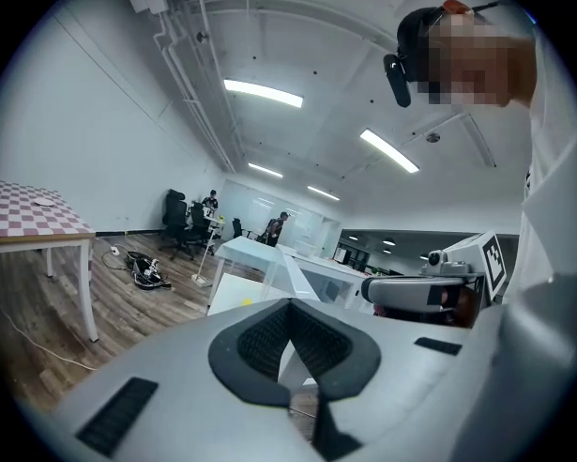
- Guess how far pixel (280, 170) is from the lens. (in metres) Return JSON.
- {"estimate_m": 5.457}
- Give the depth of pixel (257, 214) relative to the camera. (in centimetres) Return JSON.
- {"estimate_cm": 548.2}
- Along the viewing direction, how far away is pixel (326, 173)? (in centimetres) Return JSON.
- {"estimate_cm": 495.6}
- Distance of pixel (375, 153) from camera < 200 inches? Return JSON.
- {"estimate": true}
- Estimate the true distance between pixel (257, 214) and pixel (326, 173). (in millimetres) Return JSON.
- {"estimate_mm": 3094}
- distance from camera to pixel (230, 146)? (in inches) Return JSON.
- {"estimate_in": 169.5}
